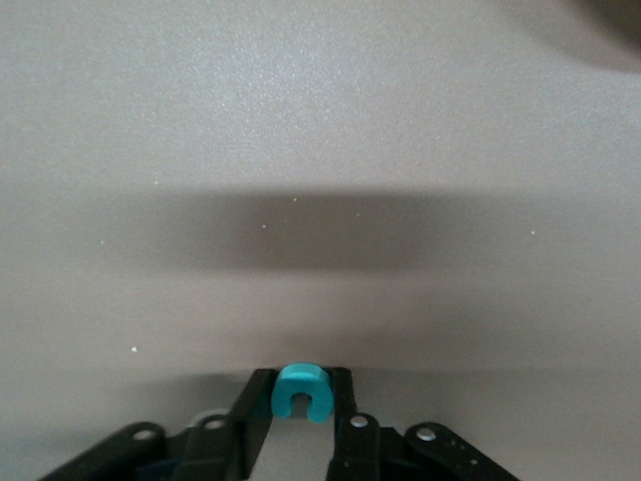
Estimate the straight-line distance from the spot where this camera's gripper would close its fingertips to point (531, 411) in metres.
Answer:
0.100

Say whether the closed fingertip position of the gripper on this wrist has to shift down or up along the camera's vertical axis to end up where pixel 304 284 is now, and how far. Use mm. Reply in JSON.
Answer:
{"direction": "up", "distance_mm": 47}

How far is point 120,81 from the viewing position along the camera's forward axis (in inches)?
5.12

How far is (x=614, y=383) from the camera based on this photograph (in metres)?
0.164

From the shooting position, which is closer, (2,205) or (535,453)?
(2,205)

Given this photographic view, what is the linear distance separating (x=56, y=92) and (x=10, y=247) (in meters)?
0.058

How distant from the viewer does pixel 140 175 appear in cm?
13.7

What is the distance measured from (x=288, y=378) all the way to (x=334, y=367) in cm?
1.9

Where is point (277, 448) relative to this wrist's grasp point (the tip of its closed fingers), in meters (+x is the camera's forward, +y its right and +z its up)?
(-0.001, -0.009, -0.024)

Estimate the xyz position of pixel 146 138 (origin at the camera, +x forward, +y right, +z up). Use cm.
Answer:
(13.4, -6.2, 3.7)

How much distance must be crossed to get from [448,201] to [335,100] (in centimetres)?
5.5

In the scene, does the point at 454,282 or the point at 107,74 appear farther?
the point at 454,282

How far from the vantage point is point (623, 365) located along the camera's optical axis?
0.532ft

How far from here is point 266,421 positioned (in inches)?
6.13

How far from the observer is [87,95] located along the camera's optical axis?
5.14 inches

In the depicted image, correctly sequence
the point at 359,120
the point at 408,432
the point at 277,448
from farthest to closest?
1. the point at 277,448
2. the point at 359,120
3. the point at 408,432

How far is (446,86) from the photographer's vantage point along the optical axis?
13.5 cm

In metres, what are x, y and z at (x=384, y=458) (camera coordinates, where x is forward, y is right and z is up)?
(0.106, 0.017, -0.059)

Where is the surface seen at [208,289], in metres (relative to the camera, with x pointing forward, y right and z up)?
(0.147, -0.044, -0.017)

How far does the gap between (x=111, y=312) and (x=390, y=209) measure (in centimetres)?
11.3

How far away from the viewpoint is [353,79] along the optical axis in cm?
13.3

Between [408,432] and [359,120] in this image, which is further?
[359,120]

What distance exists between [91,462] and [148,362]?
57mm

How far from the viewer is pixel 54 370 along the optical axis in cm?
15.2

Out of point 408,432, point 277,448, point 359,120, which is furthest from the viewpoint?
point 277,448

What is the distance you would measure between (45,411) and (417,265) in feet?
0.524

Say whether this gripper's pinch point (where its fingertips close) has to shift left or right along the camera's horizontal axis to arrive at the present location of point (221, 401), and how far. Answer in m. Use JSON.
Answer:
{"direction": "left", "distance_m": 0.031}
